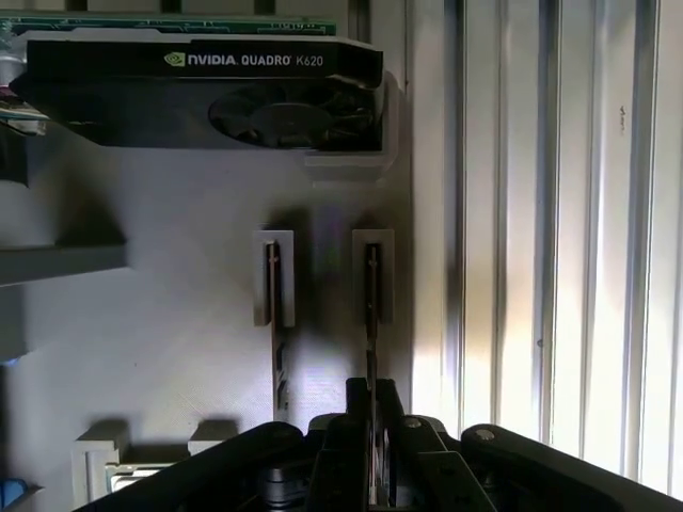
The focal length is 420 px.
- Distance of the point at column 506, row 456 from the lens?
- approximately 9.8 centimetres
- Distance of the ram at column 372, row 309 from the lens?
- approximately 16.0 centimetres
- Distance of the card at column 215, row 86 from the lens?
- approximately 10.1 centimetres
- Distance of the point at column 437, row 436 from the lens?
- approximately 10.9 centimetres
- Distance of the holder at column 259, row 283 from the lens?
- approximately 15.1 centimetres
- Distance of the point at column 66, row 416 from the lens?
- approximately 17.8 centimetres
